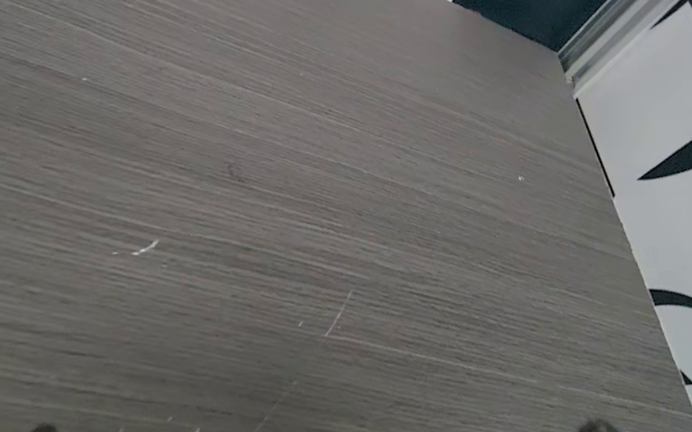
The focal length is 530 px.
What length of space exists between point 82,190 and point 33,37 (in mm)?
85

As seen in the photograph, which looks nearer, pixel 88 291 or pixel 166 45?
pixel 88 291

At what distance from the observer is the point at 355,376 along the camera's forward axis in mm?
236

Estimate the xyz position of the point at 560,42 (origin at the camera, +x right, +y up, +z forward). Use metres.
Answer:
(0.224, 0.173, 0.542)

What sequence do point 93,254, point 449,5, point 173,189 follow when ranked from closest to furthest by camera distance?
point 93,254 < point 173,189 < point 449,5

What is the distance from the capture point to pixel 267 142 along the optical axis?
0.276m

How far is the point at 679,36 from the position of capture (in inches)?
18.36

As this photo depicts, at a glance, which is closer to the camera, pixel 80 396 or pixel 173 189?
pixel 80 396

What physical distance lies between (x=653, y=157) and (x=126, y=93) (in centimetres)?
43.5

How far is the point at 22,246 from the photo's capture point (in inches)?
7.83

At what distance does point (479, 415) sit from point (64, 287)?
184mm

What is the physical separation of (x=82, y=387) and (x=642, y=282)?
33.5 cm

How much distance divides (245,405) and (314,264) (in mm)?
67

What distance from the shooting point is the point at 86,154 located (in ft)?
0.745

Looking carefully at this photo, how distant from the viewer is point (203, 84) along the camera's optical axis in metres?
0.277

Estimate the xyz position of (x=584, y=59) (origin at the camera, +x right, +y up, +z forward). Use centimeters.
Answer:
(24.0, 15.1, 52.3)

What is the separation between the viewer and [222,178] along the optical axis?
0.828 feet

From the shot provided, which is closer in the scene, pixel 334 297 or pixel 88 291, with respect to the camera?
pixel 88 291

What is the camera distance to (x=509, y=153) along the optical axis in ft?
1.228

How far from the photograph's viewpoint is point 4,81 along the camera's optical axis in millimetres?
225

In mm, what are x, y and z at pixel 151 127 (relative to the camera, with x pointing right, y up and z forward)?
(-94, 41, 248)

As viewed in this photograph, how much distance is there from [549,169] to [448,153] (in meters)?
0.092

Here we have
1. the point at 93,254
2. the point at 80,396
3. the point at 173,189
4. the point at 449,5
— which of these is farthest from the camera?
the point at 449,5
